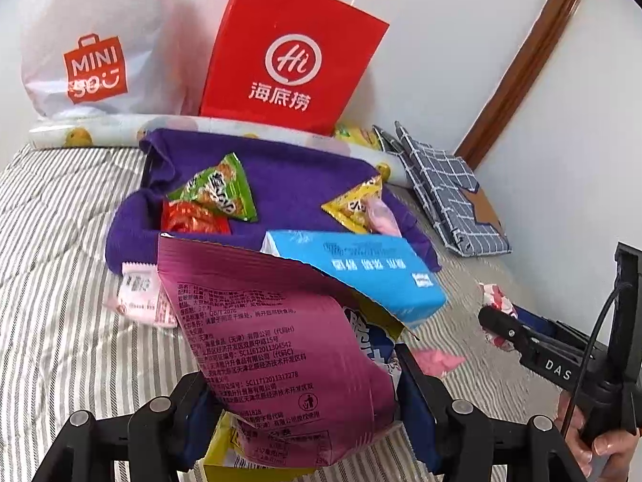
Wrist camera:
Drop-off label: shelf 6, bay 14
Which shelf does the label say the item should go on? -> The label says it should go on shelf 6.
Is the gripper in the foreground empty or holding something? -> It is holding a shiny packet between its two black jaws.
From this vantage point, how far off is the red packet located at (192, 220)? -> 23.5cm
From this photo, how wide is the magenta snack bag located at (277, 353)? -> 4.9cm
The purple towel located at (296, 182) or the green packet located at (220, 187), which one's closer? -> The green packet
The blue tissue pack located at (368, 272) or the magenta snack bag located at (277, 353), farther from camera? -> The blue tissue pack
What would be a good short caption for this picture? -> Robot grippers among colourful snacks
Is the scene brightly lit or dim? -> The scene is brightly lit, with pale walls and clearly visible colours.
